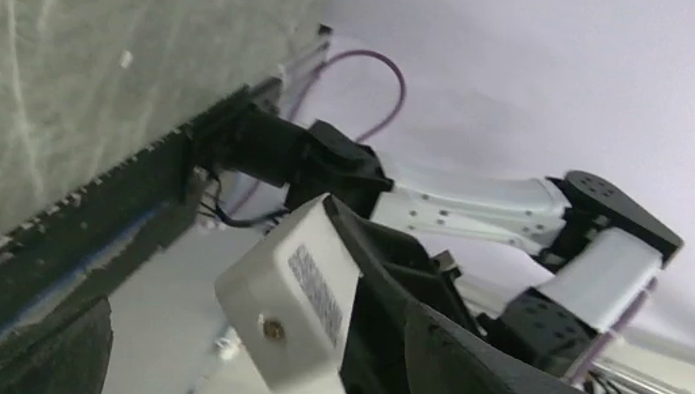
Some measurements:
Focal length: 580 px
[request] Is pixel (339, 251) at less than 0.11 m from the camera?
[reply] Nope
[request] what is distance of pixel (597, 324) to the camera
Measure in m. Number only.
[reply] 0.431
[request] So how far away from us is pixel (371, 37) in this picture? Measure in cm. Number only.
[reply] 78.1
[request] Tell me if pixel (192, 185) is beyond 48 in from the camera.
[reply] Nope
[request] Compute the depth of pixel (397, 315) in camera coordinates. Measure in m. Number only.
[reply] 0.247
